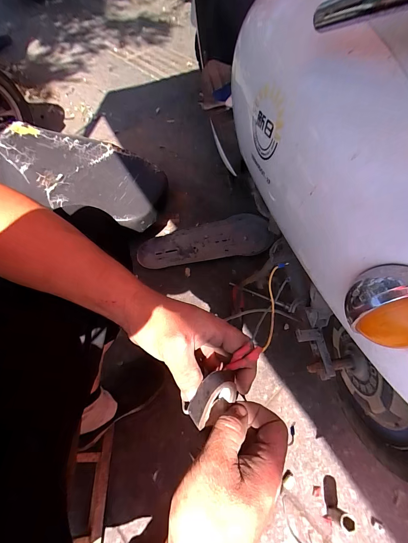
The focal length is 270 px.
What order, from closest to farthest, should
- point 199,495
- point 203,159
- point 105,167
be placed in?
point 199,495
point 105,167
point 203,159

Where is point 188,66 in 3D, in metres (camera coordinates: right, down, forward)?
(-0.090, -1.174, 1.573)

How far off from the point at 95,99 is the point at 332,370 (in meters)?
1.579

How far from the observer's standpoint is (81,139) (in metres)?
0.893

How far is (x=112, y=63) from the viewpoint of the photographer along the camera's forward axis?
1.685m

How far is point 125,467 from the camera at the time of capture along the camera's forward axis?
617 millimetres

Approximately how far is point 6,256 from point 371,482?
2.654 feet

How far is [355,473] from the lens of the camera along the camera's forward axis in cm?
60.8

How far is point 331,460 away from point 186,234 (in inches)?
28.39

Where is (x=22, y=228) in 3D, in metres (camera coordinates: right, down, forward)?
(-0.204, -0.049, 0.309)

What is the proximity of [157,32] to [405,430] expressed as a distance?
2.321 meters

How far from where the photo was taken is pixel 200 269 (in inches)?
34.32

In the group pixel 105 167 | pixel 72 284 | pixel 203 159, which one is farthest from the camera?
pixel 203 159

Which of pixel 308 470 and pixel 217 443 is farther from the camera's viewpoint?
pixel 308 470

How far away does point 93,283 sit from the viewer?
11.77 inches

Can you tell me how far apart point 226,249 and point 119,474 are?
654mm

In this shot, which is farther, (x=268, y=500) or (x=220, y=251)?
(x=220, y=251)

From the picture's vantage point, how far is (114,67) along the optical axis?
1.660 meters

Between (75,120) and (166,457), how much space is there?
1.454 metres

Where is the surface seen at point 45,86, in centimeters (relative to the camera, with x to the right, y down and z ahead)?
(-87.5, -102.0, 151.8)

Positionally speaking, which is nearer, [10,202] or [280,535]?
[10,202]

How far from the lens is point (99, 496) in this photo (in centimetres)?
58.7

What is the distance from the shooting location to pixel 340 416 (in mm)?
664
